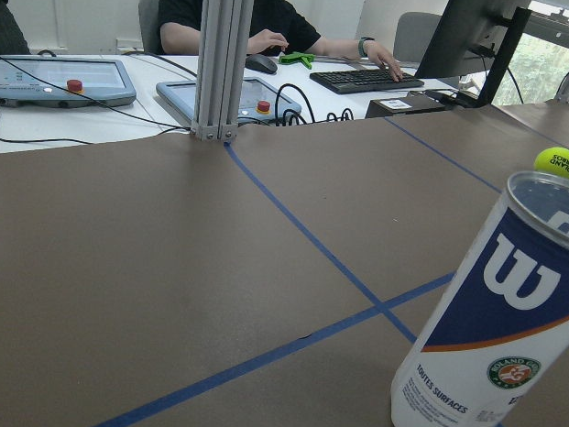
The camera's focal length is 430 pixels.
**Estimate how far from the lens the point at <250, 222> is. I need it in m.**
0.515 metres.

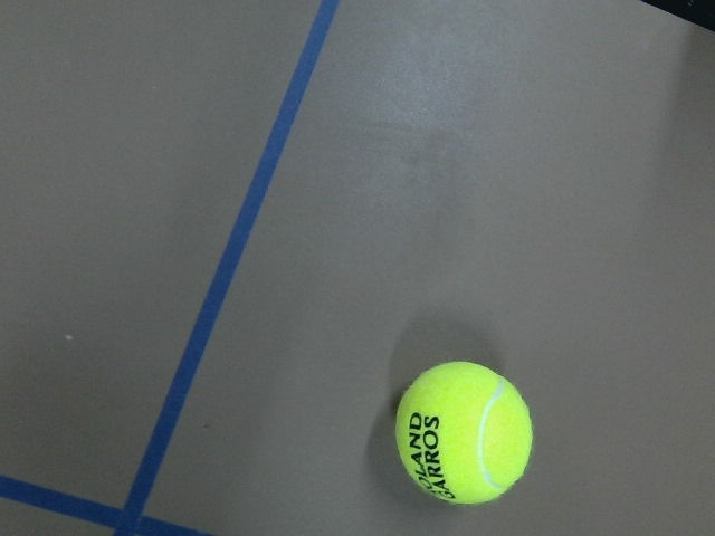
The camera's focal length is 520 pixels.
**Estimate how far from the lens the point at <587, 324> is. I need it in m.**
0.321 metres.

